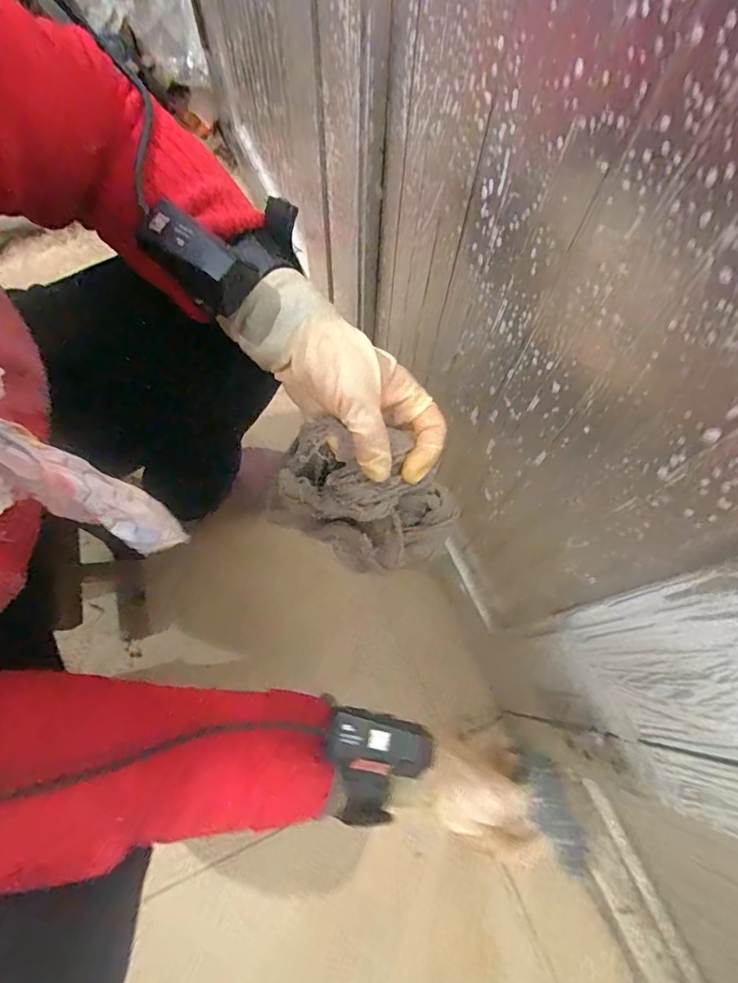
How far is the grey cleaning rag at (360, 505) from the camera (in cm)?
32.3
